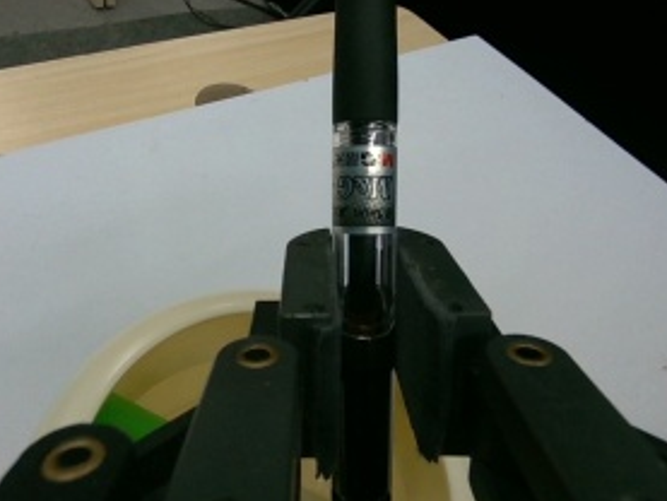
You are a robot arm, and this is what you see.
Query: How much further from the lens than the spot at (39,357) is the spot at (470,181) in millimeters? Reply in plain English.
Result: Close to 136mm.
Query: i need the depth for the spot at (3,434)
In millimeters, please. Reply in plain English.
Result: The depth is 185mm.
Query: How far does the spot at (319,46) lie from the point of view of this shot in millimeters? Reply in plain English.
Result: 427mm, roughly.
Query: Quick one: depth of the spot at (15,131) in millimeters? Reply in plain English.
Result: Estimated at 294mm.
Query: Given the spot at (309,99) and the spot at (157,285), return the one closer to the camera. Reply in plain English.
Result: That's the spot at (157,285).
